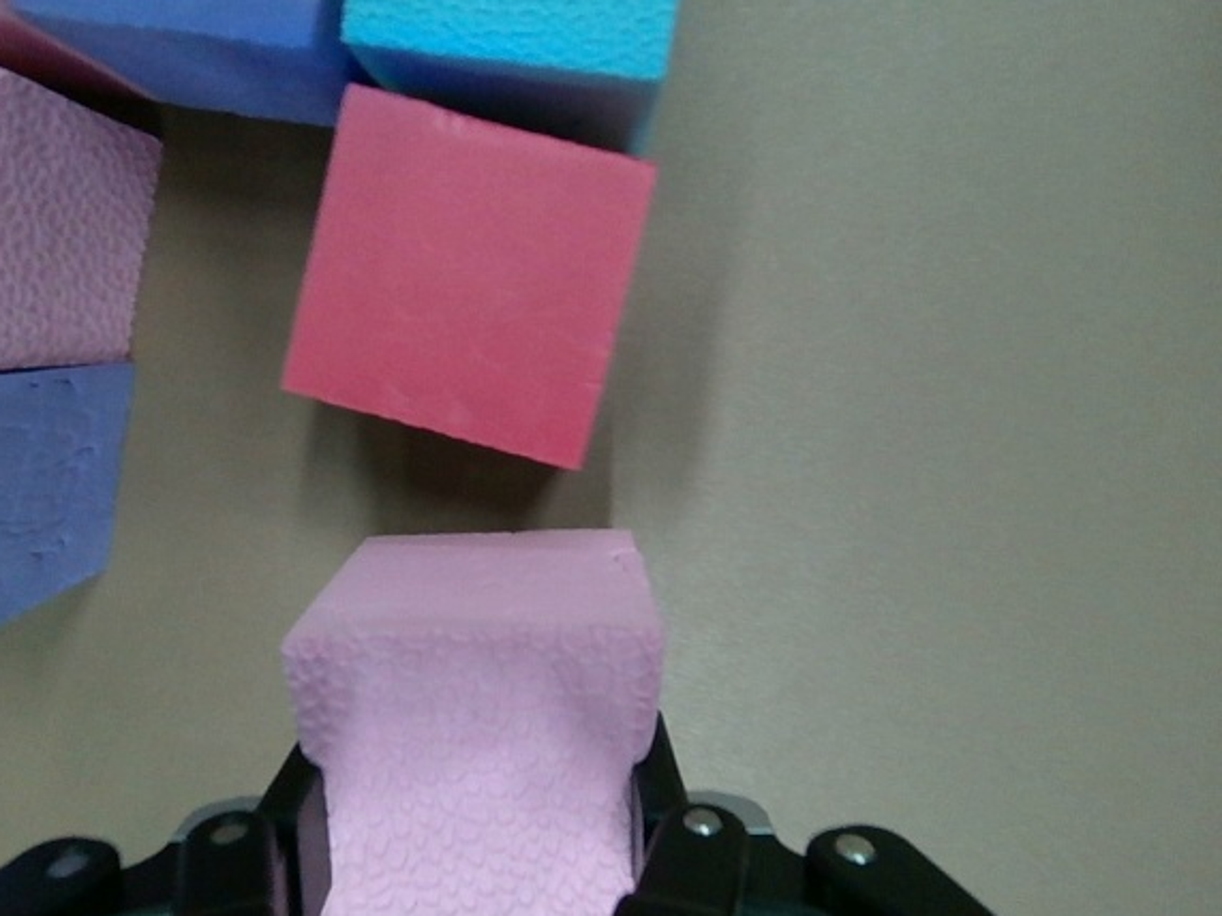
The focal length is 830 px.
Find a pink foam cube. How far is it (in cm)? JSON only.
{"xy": [3, 197], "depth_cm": 16.4}
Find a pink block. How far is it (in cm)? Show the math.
Pixel: (478, 240)
Edge pixels: (315, 237), (617, 317)
Size in the image = sqrt((617 - 315)^2 + (317 - 237)^2) = 312 px
Real size ≈ 5.9 cm
Distance = focal length * real size / size in the image = 830 * 5.9 / 312 = 15.7 cm
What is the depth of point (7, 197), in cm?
16.4
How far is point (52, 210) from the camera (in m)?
0.178
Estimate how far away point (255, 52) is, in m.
0.159
